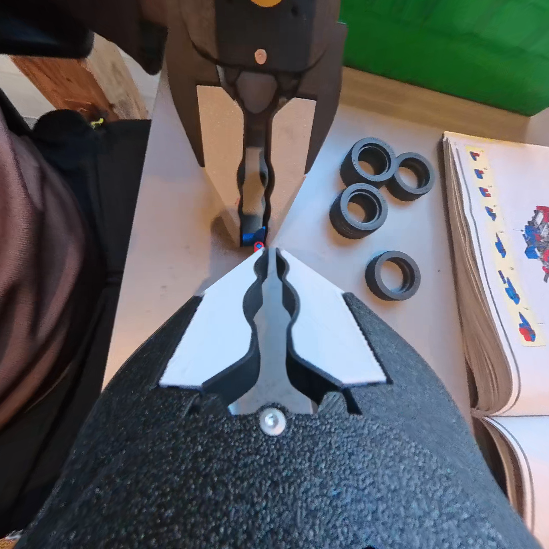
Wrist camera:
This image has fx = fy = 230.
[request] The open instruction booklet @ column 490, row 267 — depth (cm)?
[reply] I'd estimate 19.4 centimetres.
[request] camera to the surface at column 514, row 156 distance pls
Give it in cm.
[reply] 23.5 centimetres, roughly.
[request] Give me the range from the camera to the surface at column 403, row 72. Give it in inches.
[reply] Looks like 9.1 inches.
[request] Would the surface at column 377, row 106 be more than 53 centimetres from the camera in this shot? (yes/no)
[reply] no
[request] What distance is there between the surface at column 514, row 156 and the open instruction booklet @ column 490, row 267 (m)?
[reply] My estimate is 0.137 metres.
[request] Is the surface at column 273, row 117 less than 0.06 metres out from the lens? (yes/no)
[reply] no
